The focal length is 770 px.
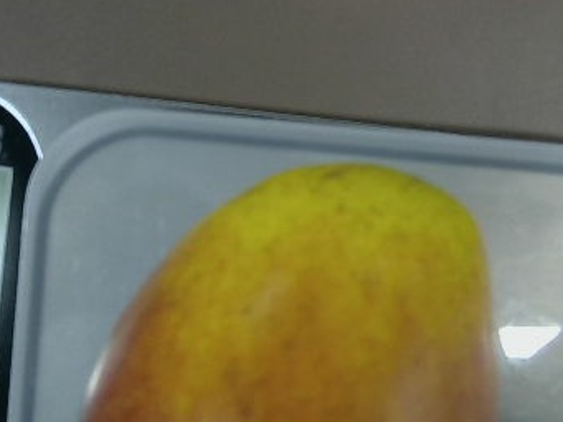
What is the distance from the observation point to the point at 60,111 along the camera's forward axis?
157 millimetres

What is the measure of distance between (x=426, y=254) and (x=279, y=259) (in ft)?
0.094

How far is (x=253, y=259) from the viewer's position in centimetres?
12.7

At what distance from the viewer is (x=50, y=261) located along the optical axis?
144 mm

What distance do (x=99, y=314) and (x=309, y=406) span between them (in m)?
0.049

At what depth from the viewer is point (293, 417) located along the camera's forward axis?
0.380 feet

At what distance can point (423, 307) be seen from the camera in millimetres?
131

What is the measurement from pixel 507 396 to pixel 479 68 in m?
0.077

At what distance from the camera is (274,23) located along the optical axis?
0.595ft

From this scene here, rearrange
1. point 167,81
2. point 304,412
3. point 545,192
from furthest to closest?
point 167,81
point 545,192
point 304,412

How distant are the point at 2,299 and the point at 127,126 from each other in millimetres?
48

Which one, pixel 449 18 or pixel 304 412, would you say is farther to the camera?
pixel 449 18

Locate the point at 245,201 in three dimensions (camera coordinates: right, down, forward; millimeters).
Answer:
(-7, -2, 143)

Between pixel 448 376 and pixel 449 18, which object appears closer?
pixel 448 376

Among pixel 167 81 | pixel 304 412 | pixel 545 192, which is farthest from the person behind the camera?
pixel 167 81

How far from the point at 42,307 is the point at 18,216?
2.3 centimetres

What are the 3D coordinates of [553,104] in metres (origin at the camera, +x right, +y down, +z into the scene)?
(0.063, -0.025, 0.187)

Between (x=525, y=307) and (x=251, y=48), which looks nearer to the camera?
(x=525, y=307)

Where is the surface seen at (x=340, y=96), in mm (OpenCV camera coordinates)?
(14, -27, 183)

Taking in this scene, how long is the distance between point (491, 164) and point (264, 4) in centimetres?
6.7

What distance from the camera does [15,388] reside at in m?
0.146

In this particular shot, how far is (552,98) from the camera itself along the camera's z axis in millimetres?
187

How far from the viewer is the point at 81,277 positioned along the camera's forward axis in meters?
0.144
